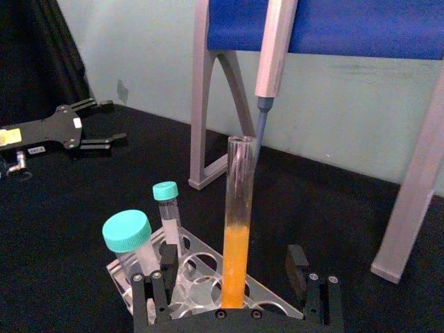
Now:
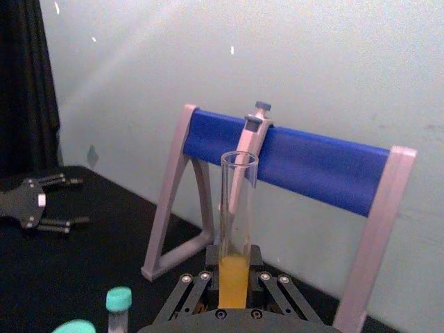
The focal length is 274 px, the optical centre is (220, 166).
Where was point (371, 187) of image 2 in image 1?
out of view
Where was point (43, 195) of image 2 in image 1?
[78, 119]
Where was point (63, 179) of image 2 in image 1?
[93, 102]
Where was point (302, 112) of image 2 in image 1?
out of view
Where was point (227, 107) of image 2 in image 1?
out of view
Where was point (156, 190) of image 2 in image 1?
[188, 108]
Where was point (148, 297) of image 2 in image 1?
[198, 203]
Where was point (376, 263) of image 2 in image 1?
out of view
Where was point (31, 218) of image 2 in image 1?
[72, 140]
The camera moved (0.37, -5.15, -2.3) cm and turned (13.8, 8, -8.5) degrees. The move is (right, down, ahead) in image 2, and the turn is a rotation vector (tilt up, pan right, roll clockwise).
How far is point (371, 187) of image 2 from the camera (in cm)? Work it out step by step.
In image 1: out of view, so can't triangulate
Depth ≈ 25.9 cm
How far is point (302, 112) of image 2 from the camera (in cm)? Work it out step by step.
In image 1: out of view, so can't triangulate
Depth ≈ 40.8 cm
